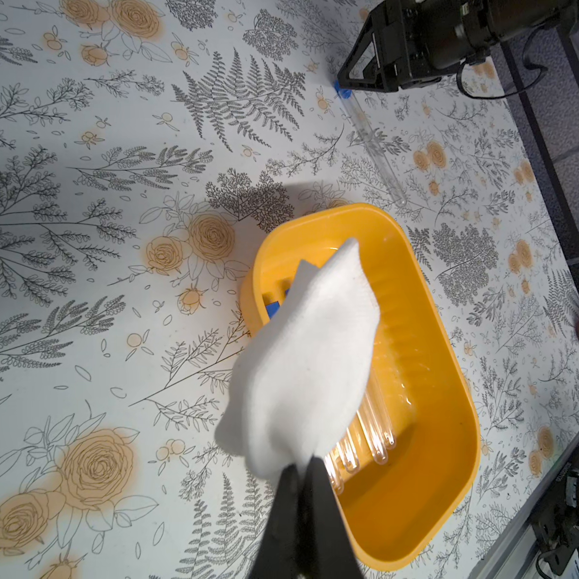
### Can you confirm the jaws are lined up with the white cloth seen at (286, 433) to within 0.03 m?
Yes.

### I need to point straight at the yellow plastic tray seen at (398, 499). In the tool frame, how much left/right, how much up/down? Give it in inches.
3.4 in to the right / 7.4 in down.

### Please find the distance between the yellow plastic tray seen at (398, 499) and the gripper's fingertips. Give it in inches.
9.2 in.

